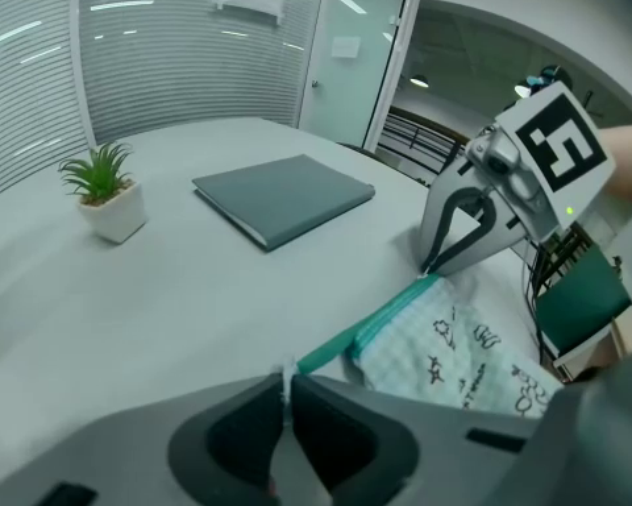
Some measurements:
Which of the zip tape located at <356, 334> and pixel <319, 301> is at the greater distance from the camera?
Pixel <319, 301>.
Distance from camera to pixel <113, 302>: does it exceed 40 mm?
Yes.
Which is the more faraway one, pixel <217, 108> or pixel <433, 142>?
Pixel <433, 142>.
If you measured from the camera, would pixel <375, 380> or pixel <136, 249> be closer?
Pixel <375, 380>.
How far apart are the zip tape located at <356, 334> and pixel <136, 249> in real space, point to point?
195 mm.
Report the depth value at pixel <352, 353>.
112 mm.
